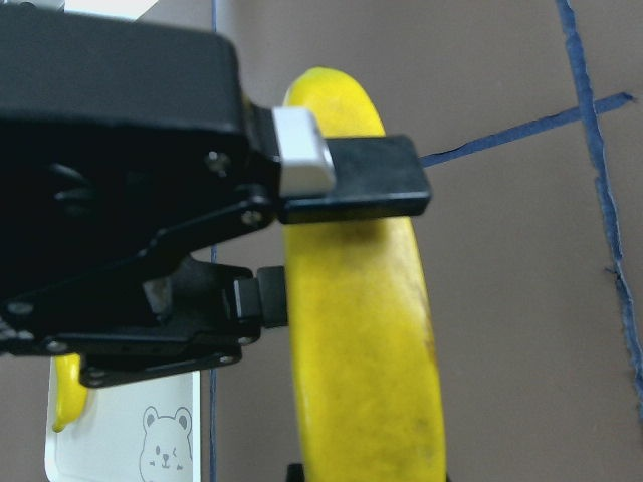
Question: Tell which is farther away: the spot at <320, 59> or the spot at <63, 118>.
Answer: the spot at <320, 59>

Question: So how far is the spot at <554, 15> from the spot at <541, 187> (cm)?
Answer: about 12.8 cm

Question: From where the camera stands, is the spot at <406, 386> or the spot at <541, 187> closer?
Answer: the spot at <406, 386>

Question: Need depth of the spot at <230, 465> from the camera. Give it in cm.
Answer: about 47.5 cm

